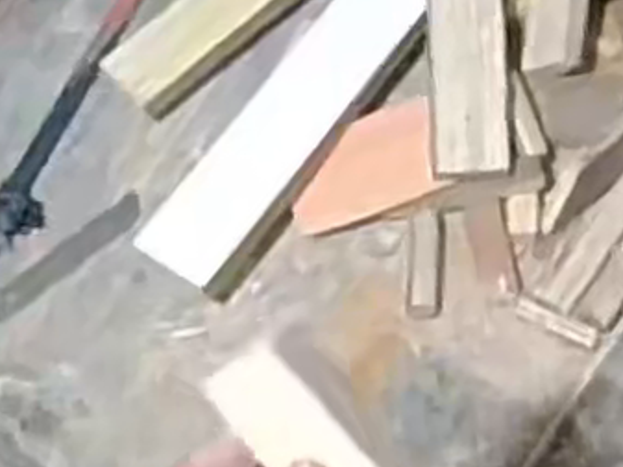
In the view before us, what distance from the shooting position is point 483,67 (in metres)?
0.713

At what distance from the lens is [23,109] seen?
2.627ft

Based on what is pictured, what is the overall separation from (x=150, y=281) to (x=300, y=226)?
0.090m

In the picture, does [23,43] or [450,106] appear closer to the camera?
[450,106]

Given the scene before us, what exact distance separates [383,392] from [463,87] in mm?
170

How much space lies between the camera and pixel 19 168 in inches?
30.46

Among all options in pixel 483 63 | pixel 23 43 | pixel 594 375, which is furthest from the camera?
pixel 23 43

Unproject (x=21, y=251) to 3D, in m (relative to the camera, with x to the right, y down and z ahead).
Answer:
(-0.166, 0.011, 0.757)

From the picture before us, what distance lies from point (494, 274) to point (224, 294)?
15.0 centimetres

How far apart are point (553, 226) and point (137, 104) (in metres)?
0.250

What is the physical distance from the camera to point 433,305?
2.360ft

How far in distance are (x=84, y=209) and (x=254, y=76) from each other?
0.411 ft

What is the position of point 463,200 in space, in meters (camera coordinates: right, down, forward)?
(0.085, -0.019, 0.733)

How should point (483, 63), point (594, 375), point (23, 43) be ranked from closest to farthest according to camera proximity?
point (594, 375) → point (483, 63) → point (23, 43)

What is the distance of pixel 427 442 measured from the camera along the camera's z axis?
68.6 cm

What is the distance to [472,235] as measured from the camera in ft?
2.393

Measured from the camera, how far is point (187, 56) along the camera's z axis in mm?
775

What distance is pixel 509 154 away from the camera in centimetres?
71.3

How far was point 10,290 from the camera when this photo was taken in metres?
0.748

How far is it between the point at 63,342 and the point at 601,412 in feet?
0.973

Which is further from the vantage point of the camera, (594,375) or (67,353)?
(67,353)

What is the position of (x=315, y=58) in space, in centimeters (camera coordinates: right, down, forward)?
(0.2, -10.1, 76.1)
